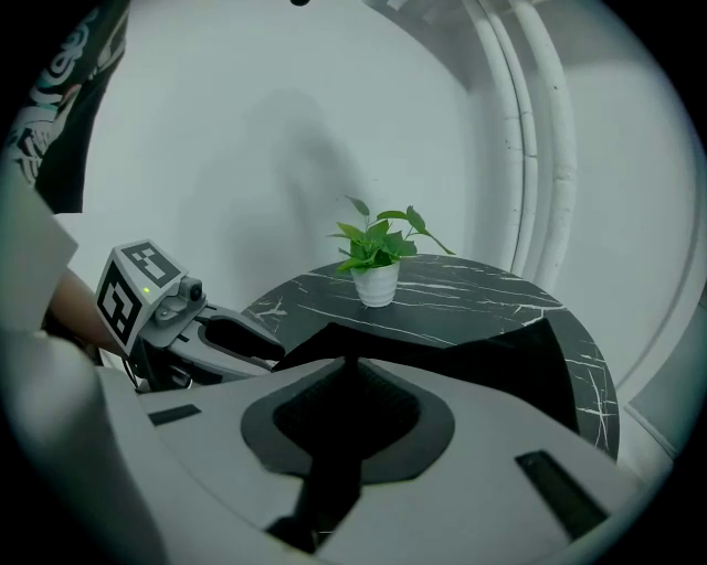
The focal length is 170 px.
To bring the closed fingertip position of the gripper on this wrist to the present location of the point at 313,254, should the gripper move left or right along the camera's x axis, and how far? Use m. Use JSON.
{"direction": "left", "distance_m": 0.138}

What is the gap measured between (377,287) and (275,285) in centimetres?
42.5

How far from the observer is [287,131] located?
41.3cm

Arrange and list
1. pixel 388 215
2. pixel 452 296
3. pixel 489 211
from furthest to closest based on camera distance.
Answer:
pixel 489 211 → pixel 452 296 → pixel 388 215

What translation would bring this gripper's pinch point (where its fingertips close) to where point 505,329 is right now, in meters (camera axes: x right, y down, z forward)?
(0.278, 0.035, 0.123)

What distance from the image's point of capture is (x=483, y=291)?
0.341 m

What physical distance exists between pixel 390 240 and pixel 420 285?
0.495 feet

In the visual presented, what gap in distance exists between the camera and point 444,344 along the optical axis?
235 millimetres

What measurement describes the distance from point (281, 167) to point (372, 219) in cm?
37.2

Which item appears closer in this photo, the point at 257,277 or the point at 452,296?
the point at 452,296

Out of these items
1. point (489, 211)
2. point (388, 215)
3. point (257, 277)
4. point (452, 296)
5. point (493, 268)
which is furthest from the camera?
point (489, 211)

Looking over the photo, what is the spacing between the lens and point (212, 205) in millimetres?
416

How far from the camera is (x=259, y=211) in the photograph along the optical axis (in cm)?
47.9

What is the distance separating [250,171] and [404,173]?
56.3 centimetres

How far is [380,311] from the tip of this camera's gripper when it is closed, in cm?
24.1

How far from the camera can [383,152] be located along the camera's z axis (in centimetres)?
53.5

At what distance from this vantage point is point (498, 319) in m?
0.254

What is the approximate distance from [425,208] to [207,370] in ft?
2.702

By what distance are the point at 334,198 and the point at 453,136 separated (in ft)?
2.206

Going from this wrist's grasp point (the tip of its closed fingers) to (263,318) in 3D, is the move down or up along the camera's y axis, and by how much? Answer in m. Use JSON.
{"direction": "down", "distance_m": 0.038}

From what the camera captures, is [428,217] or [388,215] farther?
[428,217]

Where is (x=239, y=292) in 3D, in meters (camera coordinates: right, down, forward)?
(-0.411, 0.047, 0.537)

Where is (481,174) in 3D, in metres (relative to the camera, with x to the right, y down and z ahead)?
(0.668, -0.549, 0.658)

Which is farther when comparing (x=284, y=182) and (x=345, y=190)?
(x=345, y=190)

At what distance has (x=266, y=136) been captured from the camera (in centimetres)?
39.6

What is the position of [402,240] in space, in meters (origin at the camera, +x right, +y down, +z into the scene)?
(0.110, -0.089, 0.356)

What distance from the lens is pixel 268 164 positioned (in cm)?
43.7
